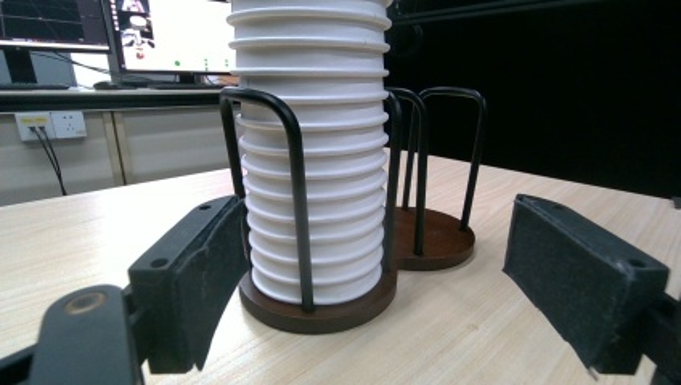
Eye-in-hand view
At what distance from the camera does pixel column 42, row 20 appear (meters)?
1.328
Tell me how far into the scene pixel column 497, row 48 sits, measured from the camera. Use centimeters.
115.8
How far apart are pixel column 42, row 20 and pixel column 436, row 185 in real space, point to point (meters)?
1.666
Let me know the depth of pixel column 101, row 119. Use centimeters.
124.7
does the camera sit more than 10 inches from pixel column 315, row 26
no
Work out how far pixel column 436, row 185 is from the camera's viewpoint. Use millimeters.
468
